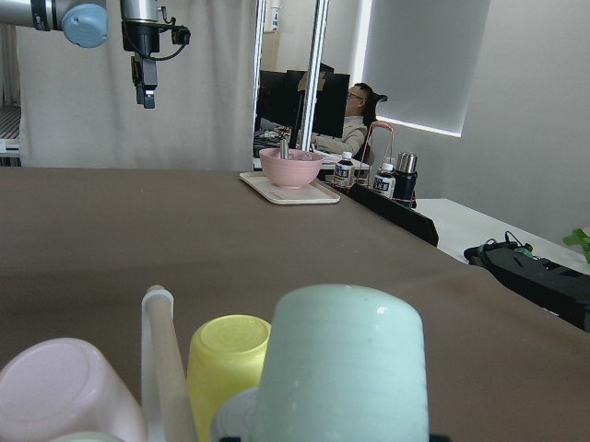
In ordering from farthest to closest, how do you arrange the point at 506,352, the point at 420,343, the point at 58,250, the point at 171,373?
the point at 58,250 → the point at 506,352 → the point at 171,373 → the point at 420,343

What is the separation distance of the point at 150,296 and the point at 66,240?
595 millimetres

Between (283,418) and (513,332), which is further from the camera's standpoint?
(513,332)

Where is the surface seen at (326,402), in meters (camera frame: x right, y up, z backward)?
(0.008, -0.049, -0.114)

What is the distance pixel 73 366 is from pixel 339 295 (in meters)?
0.168

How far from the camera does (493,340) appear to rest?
603 millimetres

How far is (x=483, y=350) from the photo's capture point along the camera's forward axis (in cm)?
57.8

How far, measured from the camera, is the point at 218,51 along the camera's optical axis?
5.833ft

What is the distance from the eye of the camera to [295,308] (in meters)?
0.137

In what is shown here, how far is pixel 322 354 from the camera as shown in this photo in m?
0.122

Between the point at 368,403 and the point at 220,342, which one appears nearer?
the point at 368,403

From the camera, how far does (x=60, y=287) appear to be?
61.1 cm

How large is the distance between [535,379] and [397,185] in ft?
2.628

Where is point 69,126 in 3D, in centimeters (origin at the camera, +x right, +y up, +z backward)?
(-90.7, 37.3, -170.5)

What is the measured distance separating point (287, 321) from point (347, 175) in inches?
49.77

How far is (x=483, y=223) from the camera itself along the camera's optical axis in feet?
5.009

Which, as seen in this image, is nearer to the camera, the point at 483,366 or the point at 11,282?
the point at 483,366

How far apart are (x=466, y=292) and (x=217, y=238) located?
0.476m

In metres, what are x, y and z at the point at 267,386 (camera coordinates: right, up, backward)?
(-0.009, -0.050, -0.128)

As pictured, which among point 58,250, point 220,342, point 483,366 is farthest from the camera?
point 58,250

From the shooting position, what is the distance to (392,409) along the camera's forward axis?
113 mm

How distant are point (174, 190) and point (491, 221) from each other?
1.131 m

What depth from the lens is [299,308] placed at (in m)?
0.136
